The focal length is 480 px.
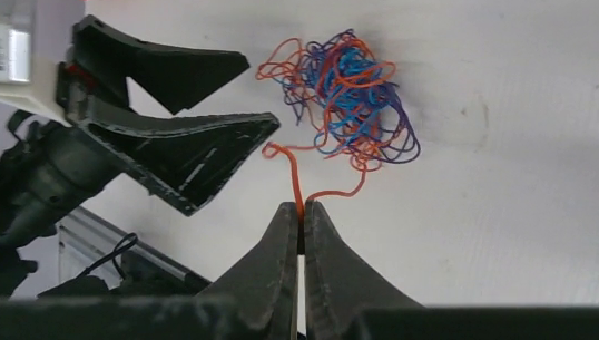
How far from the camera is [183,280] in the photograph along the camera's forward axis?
58.2 centimetres

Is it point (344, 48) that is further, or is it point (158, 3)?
point (158, 3)

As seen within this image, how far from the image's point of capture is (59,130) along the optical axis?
1.001 ft

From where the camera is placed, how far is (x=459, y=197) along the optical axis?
0.354 m

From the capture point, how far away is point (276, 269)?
0.293ft

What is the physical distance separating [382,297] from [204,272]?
1.655 ft

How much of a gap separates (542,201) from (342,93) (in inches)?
6.38

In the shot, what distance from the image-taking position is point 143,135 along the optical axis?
0.902ft

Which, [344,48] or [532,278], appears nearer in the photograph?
[532,278]

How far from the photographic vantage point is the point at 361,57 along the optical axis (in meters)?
0.373

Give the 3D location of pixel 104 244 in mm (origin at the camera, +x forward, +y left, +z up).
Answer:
(711, 288, -108)

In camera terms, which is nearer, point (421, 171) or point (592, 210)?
point (592, 210)

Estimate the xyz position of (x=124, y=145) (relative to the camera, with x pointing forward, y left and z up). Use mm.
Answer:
(277, 102, 15)

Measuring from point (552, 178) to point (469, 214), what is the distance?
0.207 feet

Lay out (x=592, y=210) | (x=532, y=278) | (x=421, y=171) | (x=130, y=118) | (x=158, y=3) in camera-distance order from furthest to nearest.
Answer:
1. (x=158, y=3)
2. (x=421, y=171)
3. (x=532, y=278)
4. (x=592, y=210)
5. (x=130, y=118)

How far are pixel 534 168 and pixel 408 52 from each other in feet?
0.418

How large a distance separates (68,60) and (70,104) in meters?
0.049

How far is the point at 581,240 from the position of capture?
30.4 centimetres

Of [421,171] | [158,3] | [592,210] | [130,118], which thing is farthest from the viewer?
[158,3]

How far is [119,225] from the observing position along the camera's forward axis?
681mm

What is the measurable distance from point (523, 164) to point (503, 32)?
0.299ft

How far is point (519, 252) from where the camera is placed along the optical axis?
1.083 feet

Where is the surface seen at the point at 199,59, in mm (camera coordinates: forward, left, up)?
(369, 78, 86)
